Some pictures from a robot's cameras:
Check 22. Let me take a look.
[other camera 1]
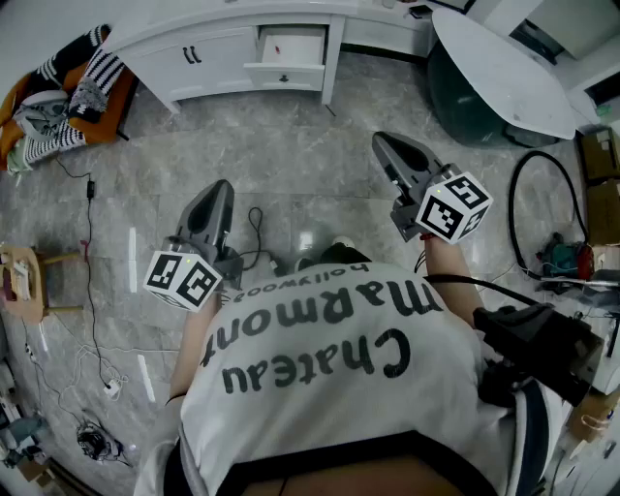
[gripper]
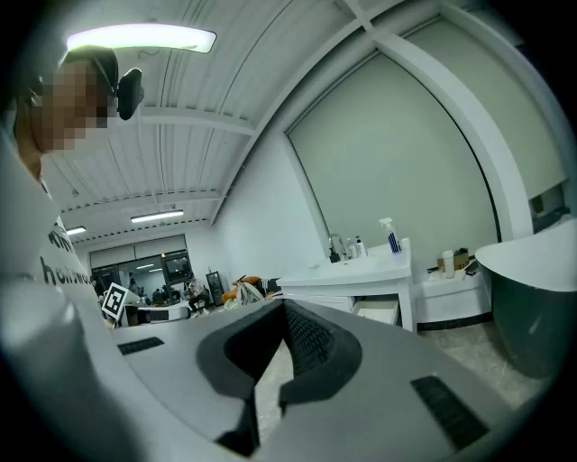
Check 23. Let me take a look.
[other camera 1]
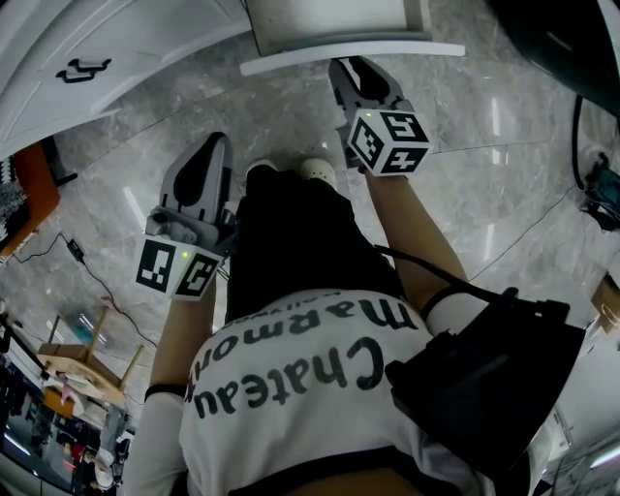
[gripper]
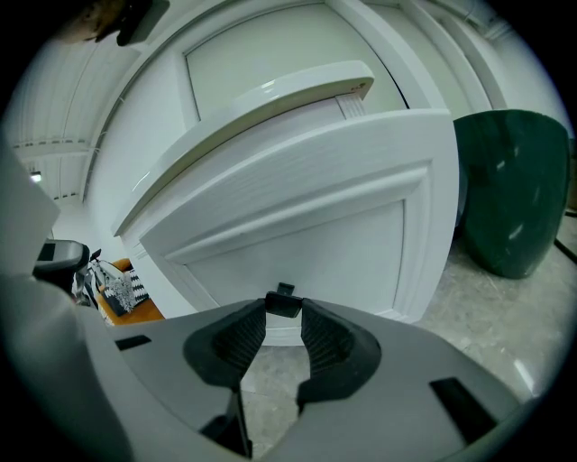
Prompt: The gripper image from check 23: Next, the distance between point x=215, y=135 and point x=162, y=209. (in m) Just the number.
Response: 0.26

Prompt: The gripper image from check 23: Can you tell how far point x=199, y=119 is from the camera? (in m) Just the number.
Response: 0.78

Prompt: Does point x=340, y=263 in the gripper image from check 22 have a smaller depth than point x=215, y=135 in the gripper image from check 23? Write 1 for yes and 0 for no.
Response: 0

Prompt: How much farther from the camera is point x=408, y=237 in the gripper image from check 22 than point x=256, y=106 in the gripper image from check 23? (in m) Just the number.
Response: 0.74

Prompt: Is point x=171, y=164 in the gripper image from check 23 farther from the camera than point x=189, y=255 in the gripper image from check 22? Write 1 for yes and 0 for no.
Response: 0

